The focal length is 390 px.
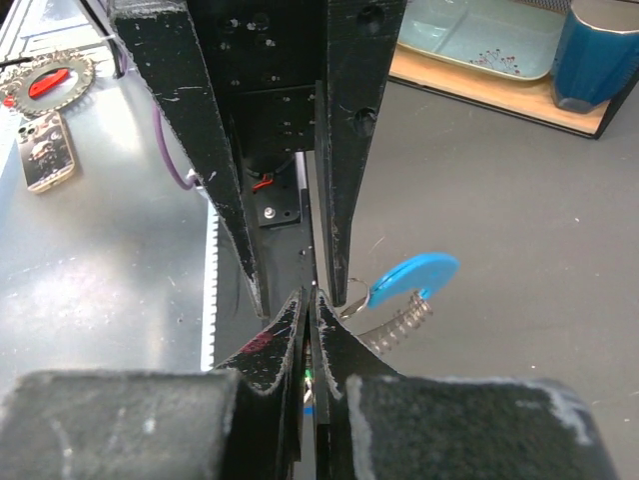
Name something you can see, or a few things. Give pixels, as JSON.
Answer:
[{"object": "blue-headed key", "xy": [414, 277]}]

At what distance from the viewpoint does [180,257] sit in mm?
474

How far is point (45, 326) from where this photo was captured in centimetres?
46.0

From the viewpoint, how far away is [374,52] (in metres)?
0.113

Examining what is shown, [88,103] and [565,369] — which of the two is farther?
[88,103]

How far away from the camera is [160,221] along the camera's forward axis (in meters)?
0.504

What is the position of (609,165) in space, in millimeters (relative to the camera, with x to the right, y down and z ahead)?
(329, -88, 438)

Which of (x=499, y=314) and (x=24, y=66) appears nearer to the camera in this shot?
(x=499, y=314)

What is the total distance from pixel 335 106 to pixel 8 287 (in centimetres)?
55.6

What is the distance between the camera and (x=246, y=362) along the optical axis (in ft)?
0.264

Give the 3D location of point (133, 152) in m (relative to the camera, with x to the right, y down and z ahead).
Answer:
(-0.273, -0.133, 0.570)

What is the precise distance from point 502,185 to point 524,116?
106 millimetres

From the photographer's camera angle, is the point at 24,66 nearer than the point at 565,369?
No

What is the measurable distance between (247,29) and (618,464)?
1.350 feet

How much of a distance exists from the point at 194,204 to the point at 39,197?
248mm

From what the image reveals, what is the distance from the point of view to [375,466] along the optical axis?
0.098ft

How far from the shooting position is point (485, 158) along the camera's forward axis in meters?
0.469

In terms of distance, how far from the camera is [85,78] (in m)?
0.662
